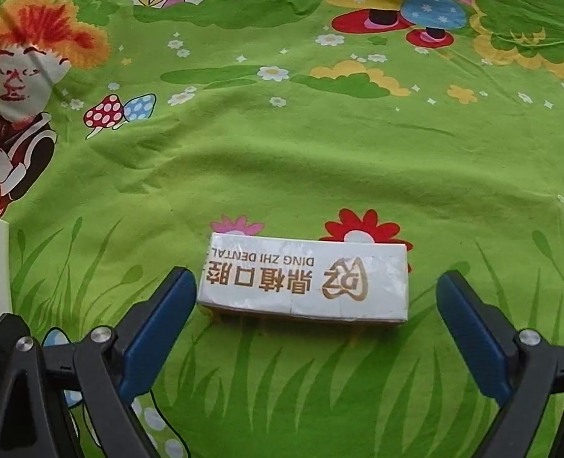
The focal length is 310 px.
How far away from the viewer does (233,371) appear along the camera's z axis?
0.386ft

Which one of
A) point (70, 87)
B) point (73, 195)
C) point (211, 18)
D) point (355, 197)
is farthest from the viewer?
point (211, 18)

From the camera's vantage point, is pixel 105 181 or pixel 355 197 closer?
pixel 355 197

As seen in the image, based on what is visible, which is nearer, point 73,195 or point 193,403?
point 193,403

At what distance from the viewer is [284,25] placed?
0.201m

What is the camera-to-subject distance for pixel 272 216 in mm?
144

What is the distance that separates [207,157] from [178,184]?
2.1cm

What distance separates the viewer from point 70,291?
0.138m

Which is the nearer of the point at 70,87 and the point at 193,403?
the point at 193,403

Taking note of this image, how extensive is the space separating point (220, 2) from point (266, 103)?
0.403ft

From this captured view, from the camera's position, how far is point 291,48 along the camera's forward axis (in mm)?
193

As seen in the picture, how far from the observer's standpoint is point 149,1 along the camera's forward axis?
0.201m

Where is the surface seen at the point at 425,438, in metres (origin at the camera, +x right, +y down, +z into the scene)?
(0.053, 0.087, 0.096)

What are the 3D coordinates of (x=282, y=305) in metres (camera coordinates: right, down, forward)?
(0.000, 0.028, 0.111)

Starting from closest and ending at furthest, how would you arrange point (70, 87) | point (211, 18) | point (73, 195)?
point (73, 195) → point (70, 87) → point (211, 18)

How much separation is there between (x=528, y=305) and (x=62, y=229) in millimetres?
249

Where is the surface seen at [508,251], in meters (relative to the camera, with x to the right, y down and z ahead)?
(0.104, 0.015, 0.118)

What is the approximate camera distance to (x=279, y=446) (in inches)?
4.08

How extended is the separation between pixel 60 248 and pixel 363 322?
0.542 ft

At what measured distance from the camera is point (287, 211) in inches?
5.69

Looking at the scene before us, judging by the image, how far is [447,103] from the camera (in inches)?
6.26

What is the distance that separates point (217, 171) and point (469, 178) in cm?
13.0
